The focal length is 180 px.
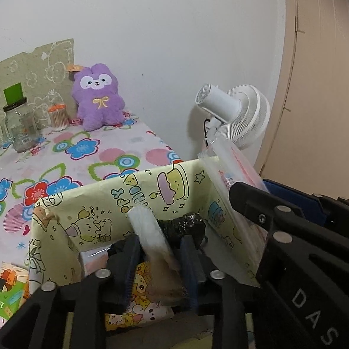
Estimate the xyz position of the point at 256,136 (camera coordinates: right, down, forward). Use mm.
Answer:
(288, -135, 587)

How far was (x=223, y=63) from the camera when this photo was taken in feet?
2.261

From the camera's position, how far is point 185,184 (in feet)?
0.606

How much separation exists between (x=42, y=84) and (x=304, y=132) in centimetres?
120.4

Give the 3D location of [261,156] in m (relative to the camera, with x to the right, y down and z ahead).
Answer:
(0.610, -0.133, 1.171)

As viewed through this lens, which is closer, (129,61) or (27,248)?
(27,248)

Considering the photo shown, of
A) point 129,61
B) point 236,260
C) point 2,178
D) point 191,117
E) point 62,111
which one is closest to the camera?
point 236,260

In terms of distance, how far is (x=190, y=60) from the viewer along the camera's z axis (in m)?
0.622

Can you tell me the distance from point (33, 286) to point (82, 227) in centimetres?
8.7

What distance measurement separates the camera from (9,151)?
0.375 m

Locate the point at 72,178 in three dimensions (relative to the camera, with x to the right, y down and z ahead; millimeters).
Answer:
(-184, 4, 295)

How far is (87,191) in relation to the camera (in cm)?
14.0

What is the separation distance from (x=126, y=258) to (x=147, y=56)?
2.134ft

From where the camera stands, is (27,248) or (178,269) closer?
(178,269)

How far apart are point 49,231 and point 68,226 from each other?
29 mm

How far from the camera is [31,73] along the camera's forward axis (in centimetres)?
36.5

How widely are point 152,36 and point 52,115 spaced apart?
0.422 m

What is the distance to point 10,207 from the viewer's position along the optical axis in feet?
0.731

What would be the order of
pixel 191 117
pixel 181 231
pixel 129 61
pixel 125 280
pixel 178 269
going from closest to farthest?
1. pixel 125 280
2. pixel 178 269
3. pixel 181 231
4. pixel 129 61
5. pixel 191 117

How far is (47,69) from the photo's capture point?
1.282ft

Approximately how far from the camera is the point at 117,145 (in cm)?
38.9

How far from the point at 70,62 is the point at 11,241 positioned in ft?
1.709

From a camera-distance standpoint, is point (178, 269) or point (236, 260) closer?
point (178, 269)
